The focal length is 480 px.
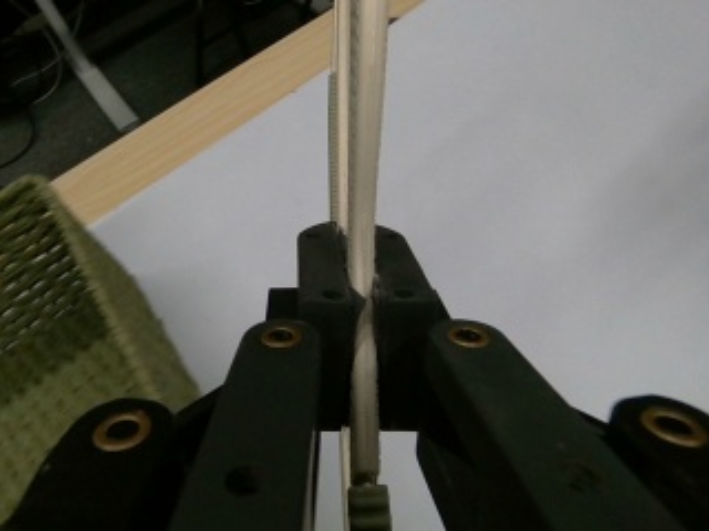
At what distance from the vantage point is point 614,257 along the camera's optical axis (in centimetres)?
34.8

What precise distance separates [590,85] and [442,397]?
447 mm

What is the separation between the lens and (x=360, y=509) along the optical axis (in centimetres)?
7.9

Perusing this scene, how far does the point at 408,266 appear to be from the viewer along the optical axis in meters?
0.097

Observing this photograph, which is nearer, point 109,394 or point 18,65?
point 109,394

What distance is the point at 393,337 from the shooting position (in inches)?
3.37

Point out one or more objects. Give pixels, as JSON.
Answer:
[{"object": "thin white hanger", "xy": [360, 167]}]

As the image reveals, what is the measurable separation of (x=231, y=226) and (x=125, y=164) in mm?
161

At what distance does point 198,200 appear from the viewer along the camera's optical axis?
1.328 feet

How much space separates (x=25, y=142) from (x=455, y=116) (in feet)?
4.998

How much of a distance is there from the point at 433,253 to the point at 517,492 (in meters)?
0.312

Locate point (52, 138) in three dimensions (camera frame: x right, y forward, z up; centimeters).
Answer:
(-94.7, 142.9, 39.9)

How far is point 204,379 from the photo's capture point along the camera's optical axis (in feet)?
1.058

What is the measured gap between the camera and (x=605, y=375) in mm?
308

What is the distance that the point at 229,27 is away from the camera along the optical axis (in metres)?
1.561

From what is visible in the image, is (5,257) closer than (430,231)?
Yes

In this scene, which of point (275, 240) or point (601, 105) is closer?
point (275, 240)

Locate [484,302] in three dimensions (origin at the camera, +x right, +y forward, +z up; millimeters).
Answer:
(88, 338, -25)
